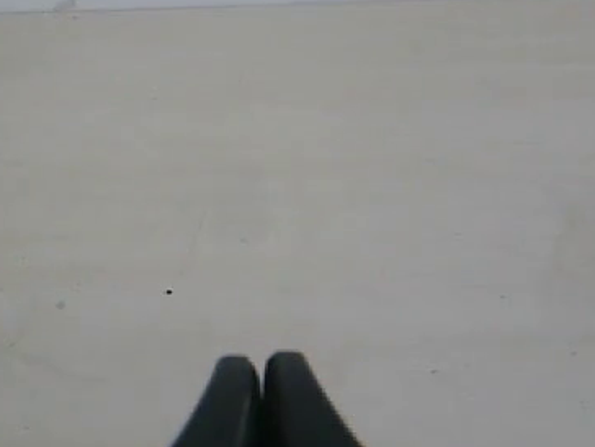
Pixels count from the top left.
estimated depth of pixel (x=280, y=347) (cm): 37.8
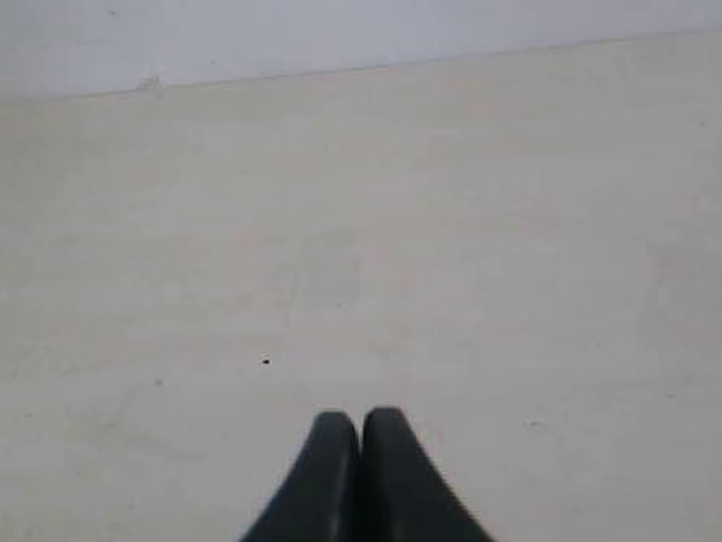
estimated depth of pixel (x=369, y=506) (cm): 9.5
